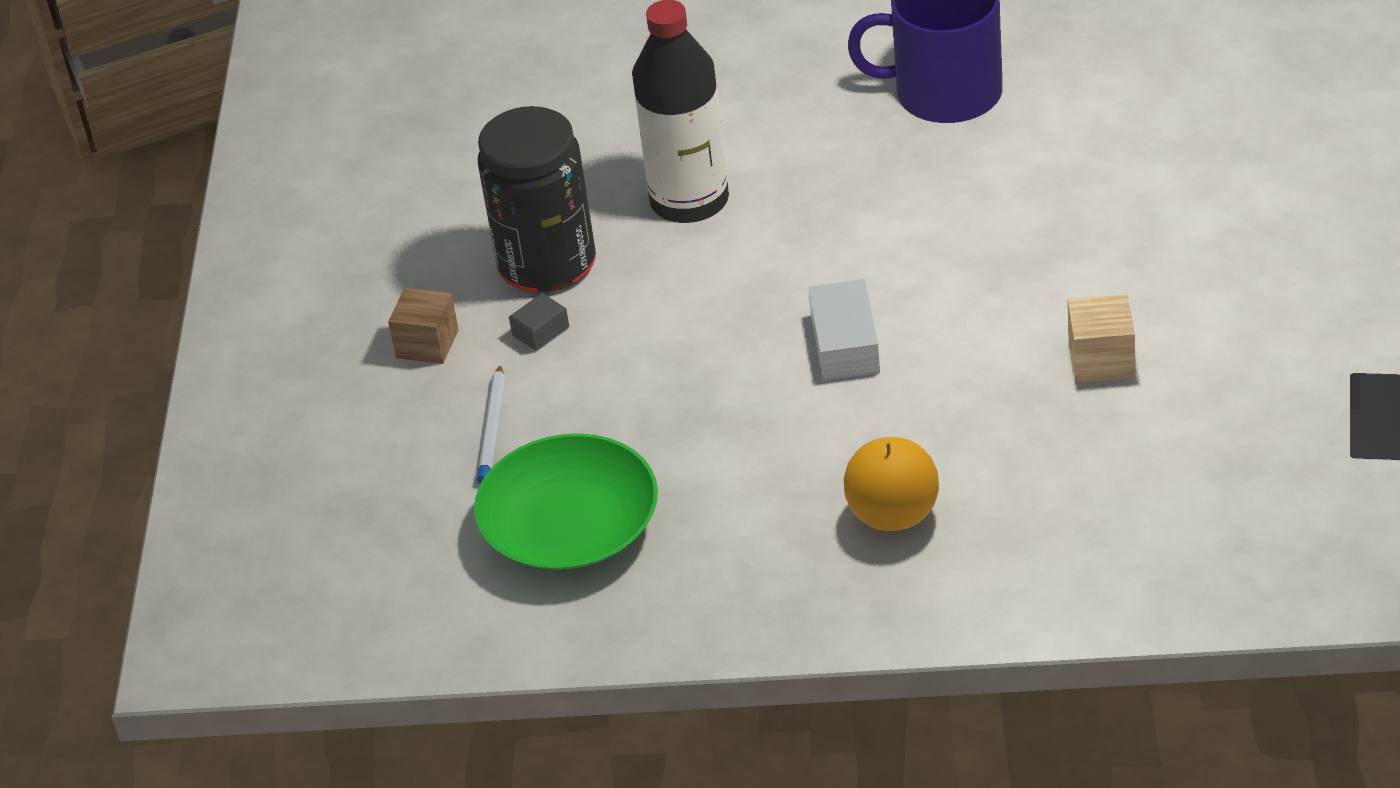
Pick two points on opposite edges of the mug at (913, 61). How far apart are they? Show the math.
Actual size ~ 12.0 cm
Endpoints: (852, 61), (1001, 61)
Size in the image = 1001 - 852 = 149 px
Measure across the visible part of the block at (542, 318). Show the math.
Actual size ~ 4.2 cm
Endpoints: (517, 337), (561, 305)
Size in the image = sqrt((561 - 517)**2 + (337 - 305)**2) = 54 px
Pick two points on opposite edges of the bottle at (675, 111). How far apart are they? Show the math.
Actual size ~ 6.2 cm
Endpoints: (638, 116), (718, 106)
Size in the image = sqrt((718 - 638)**2 + (116 - 106)**2) = 81 px
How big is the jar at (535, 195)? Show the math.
Actual size ~ 14.3 cm
Endpoints: (520, 107), (551, 290)
Size in the image = sqrt((551 - 520)**2 + (290 - 107)**2) = 186 px
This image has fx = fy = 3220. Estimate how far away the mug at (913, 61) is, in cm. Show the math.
Depth = focal length * actual size / size in the image = 3220 * 12.0 / 149 = 259.3 cm
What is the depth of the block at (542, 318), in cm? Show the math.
Depth = focal length * actual size / size in the image = 3220 * 4.2 / 54 = 250.4 cm
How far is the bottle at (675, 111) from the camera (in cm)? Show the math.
Depth = focal length * actual size / size in the image = 3220 * 6.2 / 81 = 246.5 cm
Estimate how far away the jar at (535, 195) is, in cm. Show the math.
Depth = focal length * actual size / size in the image = 3220 * 14.3 / 186 = 247.6 cm
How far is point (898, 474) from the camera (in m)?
2.231
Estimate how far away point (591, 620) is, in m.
2.238
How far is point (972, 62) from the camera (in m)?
2.546
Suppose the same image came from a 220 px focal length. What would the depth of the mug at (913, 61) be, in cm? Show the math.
Depth = focal length * actual size / size in the image = 220 * 12.0 / 149 = 17.7 cm
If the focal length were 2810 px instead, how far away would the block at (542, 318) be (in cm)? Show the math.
Depth = focal length * actual size / size in the image = 2810 * 4.2 / 54 = 218.6 cm
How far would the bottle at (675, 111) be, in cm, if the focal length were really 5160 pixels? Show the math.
Depth = focal length * actual size / size in the image = 5160 * 6.2 / 81 = 395.0 cm
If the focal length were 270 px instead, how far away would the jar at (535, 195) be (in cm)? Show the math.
Depth = focal length * actual size / size in the image = 270 * 14.3 / 186 = 20.8 cm
